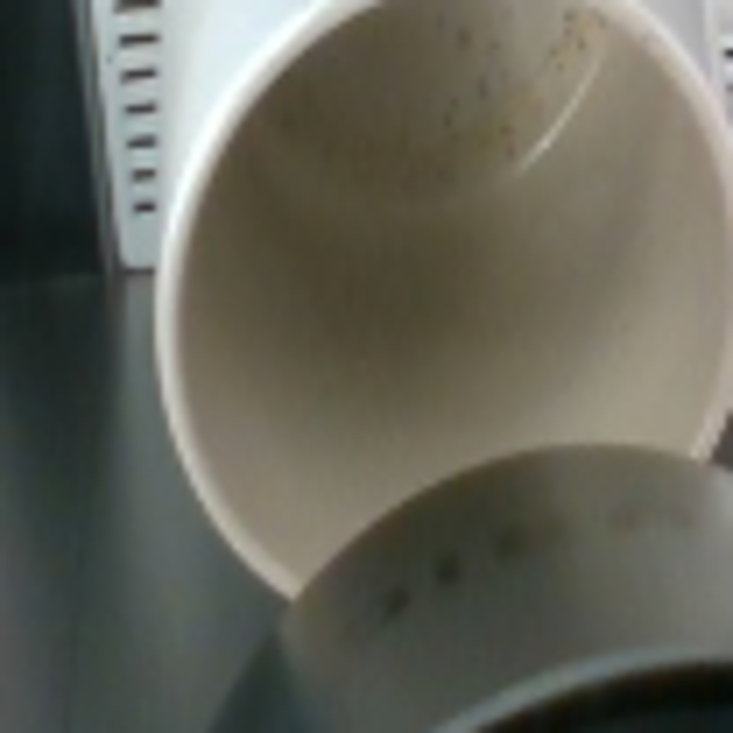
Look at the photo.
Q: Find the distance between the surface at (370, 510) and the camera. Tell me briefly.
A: 0.312 metres, roughly.
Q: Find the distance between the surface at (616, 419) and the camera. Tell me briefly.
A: 0.307 metres, roughly.
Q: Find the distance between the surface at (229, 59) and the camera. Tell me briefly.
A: 0.261 metres, roughly.
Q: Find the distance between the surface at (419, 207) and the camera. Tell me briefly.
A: 0.357 metres, roughly.
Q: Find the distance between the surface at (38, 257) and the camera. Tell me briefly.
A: 0.388 metres, roughly.
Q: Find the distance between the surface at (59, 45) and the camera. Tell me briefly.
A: 0.375 metres, roughly.
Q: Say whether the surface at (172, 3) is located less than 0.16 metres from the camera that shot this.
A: No.
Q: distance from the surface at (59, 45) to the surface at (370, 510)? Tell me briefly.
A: Around 0.112 metres, point to point.
